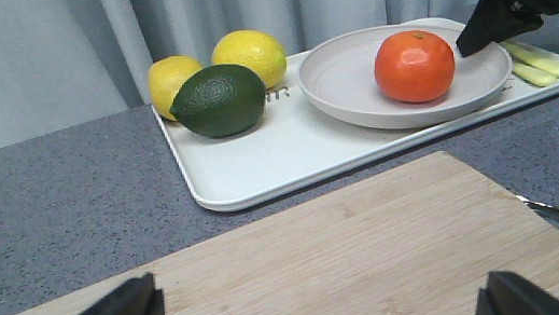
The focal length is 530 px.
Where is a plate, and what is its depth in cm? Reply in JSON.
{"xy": [336, 72], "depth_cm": 58.4}
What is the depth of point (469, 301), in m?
0.27
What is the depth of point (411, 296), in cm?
28.0
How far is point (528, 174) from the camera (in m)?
0.38
